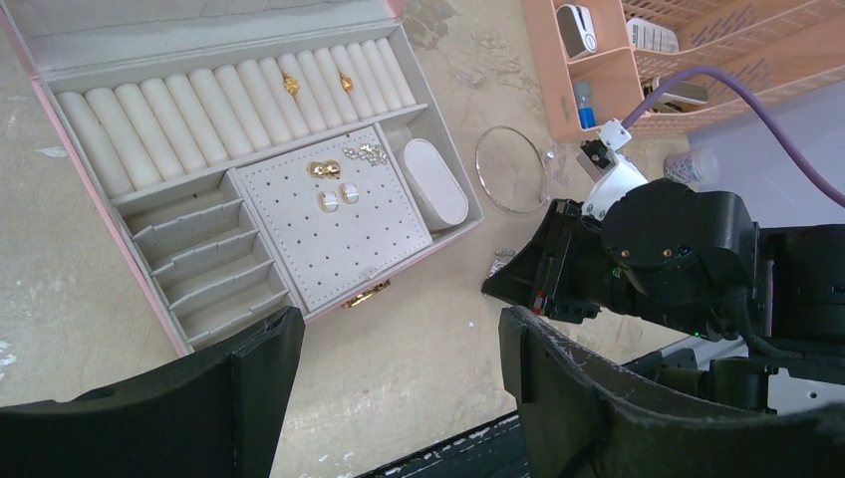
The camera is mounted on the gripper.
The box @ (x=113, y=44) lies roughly 216 mm from the fingertips.
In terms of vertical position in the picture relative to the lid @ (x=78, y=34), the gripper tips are further down.
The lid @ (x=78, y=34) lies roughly 221 mm from the fingertips.
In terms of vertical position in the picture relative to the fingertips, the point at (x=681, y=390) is further down.
